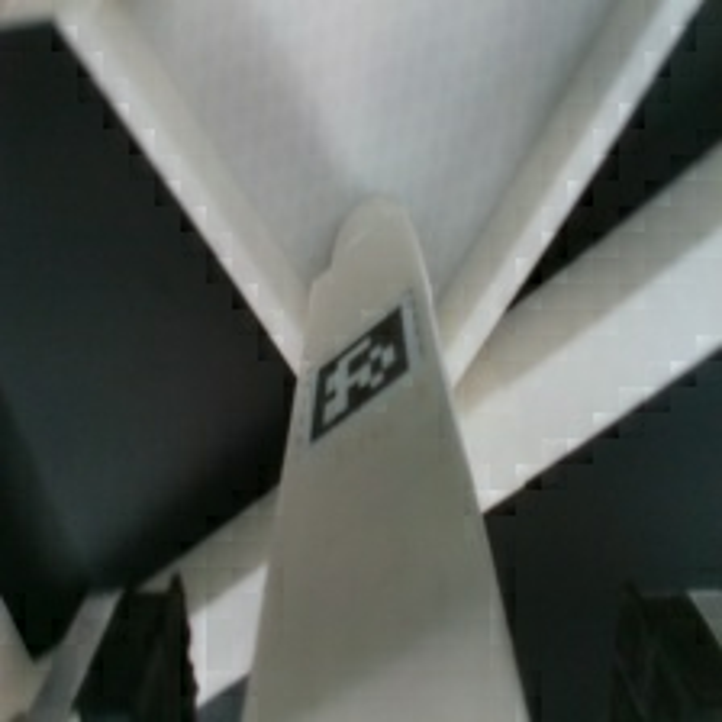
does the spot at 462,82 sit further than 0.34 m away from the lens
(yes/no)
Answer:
No
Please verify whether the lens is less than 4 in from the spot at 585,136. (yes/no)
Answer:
No
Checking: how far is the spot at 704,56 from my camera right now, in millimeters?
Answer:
Looks like 166 mm.
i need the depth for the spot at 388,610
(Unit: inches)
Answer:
2.5 in, roughly.
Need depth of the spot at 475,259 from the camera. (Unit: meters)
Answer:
It's about 0.171 m away.
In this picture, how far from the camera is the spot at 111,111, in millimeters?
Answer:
170 mm, roughly.
